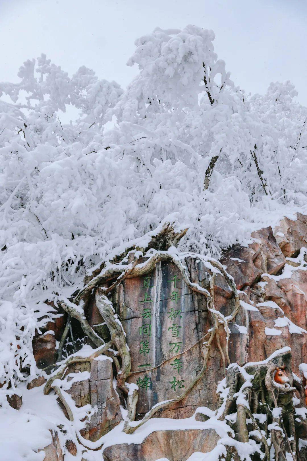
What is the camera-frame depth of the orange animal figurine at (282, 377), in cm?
595.3
